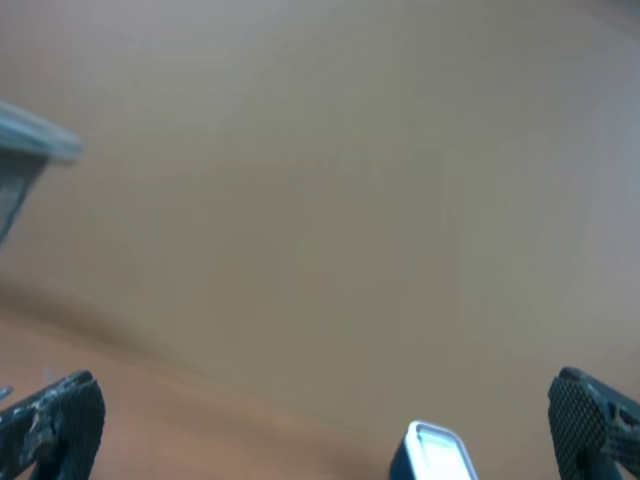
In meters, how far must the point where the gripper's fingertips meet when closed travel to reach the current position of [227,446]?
0.517

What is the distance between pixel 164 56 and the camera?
1.908 ft

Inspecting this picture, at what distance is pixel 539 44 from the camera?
62.6cm

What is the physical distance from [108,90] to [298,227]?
1.025 feet

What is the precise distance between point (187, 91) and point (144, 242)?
21.5 centimetres

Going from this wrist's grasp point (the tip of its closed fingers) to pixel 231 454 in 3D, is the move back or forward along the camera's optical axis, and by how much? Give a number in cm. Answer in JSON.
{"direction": "forward", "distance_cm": 43.5}

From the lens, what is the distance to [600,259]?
0.673 m

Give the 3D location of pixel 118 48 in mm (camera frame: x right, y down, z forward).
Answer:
(-267, -253, 575)

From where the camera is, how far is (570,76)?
0.636 meters

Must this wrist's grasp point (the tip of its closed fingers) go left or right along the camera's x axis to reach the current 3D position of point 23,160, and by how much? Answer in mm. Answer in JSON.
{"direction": "left", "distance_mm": 188}

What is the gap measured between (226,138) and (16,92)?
274 mm

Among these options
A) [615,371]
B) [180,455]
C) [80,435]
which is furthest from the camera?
[615,371]

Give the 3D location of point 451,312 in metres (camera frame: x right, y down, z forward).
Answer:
(0.202, 0.112, 0.660)

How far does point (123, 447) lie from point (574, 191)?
2.297 feet

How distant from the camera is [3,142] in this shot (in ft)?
0.811

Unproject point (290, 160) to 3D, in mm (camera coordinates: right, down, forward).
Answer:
(-42, -112, 612)

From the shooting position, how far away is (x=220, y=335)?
24.92 inches

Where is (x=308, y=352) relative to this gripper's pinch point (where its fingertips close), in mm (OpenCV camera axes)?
(-18, 135, 553)

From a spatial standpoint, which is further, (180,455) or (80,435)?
(180,455)

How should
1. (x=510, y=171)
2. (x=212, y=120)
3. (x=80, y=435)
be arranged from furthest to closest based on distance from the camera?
1. (x=510, y=171)
2. (x=212, y=120)
3. (x=80, y=435)

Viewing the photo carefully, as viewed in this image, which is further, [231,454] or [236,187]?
[236,187]

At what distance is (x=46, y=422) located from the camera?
75 millimetres

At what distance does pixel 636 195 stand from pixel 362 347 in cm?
49.6

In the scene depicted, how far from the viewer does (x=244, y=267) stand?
0.625 meters

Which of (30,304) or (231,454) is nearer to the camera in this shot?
(231,454)

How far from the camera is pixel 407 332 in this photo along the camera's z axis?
0.658m

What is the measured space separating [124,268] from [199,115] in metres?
0.237
